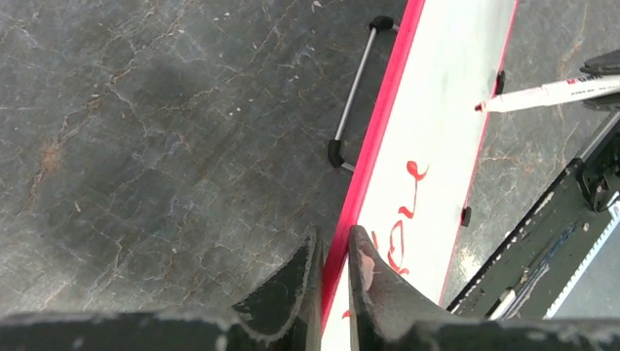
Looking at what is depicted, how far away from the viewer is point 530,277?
0.50 meters

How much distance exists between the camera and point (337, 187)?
38.8 cm

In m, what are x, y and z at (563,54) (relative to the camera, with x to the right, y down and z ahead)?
(0.340, -0.163, 0.540)

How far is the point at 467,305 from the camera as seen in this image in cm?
45.4

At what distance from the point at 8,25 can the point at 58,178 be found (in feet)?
0.34

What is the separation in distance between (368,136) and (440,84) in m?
0.09

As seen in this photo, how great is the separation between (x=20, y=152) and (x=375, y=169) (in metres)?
0.25

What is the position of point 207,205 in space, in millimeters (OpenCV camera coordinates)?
(-80, 24, 338)

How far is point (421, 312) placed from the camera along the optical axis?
75mm

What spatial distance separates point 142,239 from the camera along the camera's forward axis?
317 mm

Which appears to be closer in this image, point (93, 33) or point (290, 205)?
point (93, 33)

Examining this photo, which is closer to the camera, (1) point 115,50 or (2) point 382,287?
(2) point 382,287

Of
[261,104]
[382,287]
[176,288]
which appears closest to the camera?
[382,287]

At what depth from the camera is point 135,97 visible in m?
0.32

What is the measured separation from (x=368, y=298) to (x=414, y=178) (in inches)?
5.51

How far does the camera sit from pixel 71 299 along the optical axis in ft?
0.98

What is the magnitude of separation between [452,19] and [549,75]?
0.39m

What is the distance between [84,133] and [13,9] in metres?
0.09

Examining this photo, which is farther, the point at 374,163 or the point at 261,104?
the point at 261,104

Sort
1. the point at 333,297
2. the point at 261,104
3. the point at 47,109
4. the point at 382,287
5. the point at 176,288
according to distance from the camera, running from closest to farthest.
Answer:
the point at 382,287 → the point at 333,297 → the point at 47,109 → the point at 176,288 → the point at 261,104

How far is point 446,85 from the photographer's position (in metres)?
0.24

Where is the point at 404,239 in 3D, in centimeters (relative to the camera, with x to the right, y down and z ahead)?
(5.1, 3.4, 22.2)

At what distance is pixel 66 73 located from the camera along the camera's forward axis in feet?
0.99
